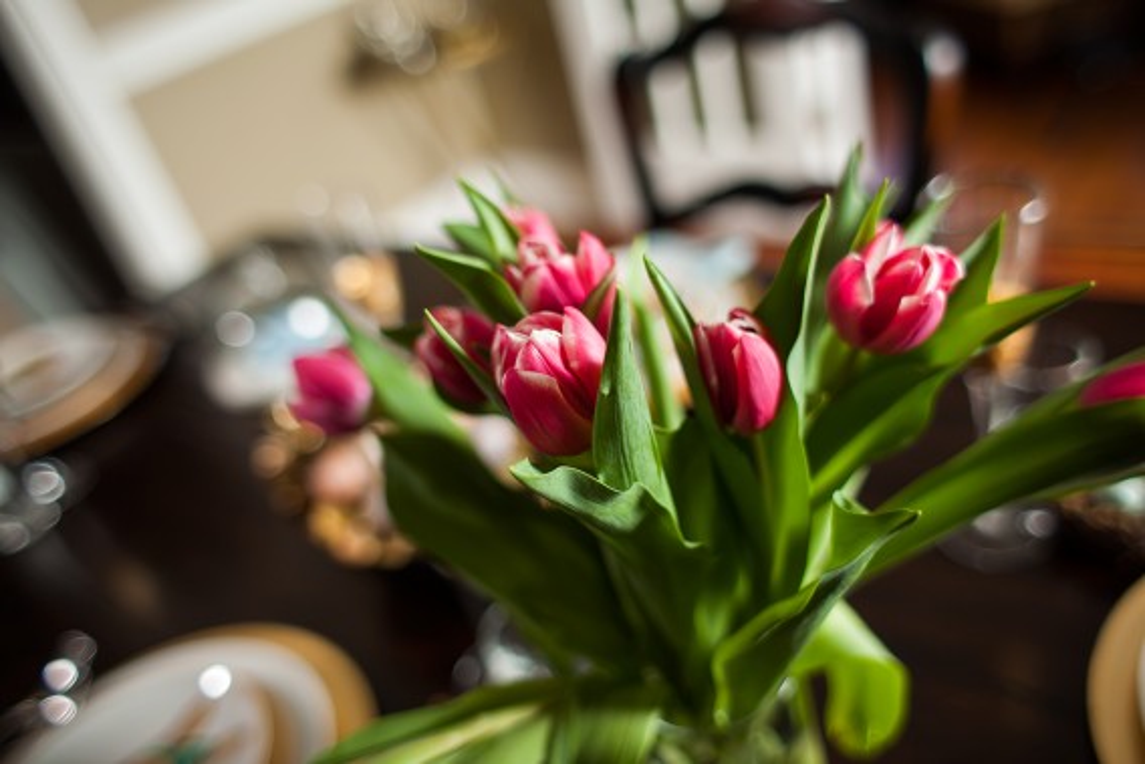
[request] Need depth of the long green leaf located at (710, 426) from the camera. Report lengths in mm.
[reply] roughly 569 mm
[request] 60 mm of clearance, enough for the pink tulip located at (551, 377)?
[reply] yes
